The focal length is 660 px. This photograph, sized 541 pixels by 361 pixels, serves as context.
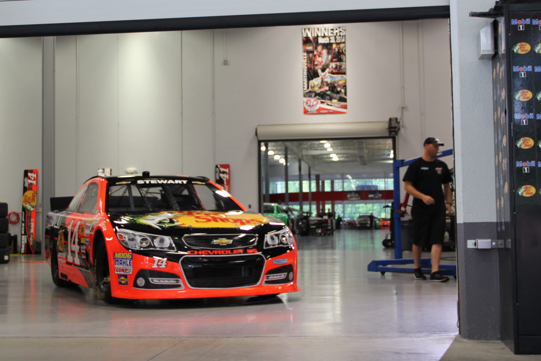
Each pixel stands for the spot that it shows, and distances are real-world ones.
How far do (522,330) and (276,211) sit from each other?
677 inches

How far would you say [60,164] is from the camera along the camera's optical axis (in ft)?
56.7

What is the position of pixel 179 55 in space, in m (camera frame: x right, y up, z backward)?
(-2.42, 3.33, -17.41)

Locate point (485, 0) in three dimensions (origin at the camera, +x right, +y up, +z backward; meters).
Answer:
(1.25, 1.05, -3.84)

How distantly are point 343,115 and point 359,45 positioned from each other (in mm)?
1906

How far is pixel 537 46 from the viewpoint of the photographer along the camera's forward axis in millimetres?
3446

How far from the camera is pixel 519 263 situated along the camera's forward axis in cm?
344

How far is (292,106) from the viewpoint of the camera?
17.2 meters

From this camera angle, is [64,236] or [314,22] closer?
[314,22]

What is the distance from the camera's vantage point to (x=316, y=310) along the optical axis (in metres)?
5.18

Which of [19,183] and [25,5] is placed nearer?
[25,5]

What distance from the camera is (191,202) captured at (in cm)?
650

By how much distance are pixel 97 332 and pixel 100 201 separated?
197 centimetres

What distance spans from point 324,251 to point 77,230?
7.96 metres

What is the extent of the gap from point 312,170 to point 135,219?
32255 mm

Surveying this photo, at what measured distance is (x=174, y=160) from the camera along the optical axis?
17.2 m

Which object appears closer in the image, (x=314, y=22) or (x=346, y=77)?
(x=314, y=22)

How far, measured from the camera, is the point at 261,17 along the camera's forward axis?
4097mm

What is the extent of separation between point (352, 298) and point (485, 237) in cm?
226

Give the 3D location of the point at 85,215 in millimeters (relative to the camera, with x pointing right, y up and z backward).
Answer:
(-1743, -333, -6170)

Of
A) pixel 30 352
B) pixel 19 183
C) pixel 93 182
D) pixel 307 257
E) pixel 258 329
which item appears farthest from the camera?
pixel 19 183

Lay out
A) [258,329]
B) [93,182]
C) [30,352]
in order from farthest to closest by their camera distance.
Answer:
1. [93,182]
2. [258,329]
3. [30,352]

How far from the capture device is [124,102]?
17.4 m
